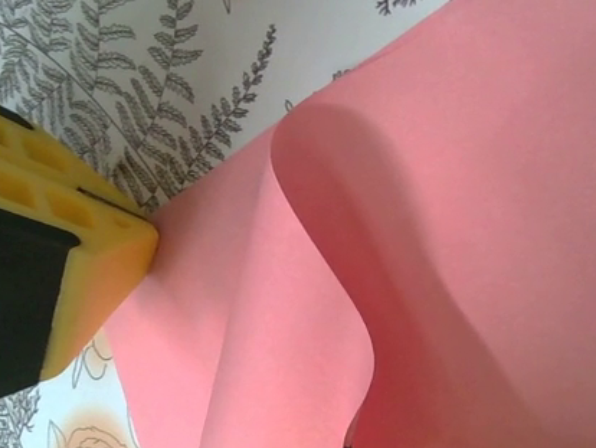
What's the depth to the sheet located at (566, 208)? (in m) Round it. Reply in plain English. Measured from the camera, the sheet located at (566, 208) is 0.09m away.
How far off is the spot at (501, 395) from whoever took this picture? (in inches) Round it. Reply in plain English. From the lens, the spot at (501, 395) is about 4in away.
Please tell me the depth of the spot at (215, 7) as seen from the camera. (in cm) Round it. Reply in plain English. The range from the camera to the spot at (215, 7) is 14cm.
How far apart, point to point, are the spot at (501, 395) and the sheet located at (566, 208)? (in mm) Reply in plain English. The straight-line distance between the spot at (501, 395) and the sheet located at (566, 208) is 34mm.
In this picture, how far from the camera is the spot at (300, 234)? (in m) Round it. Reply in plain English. From where the picture was taken, the spot at (300, 234) is about 0.11m away.
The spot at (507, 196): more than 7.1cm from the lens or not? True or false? True
